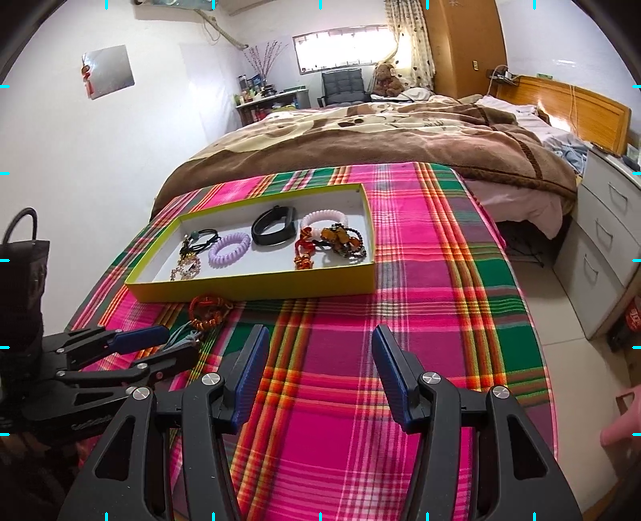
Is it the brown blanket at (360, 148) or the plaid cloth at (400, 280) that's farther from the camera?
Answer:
brown blanket
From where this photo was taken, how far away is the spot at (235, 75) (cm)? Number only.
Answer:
209.8
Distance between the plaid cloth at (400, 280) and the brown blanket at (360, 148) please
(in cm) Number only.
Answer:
63.6
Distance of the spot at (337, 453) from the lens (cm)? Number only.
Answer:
11.3
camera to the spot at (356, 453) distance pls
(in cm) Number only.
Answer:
11.1
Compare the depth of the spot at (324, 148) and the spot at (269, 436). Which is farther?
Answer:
spot at (324, 148)
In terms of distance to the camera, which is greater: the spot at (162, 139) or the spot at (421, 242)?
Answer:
spot at (162, 139)
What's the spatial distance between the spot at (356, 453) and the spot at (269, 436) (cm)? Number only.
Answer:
5.5
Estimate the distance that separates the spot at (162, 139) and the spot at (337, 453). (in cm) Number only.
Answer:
204.5
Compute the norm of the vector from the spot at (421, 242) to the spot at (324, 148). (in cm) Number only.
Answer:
63.6
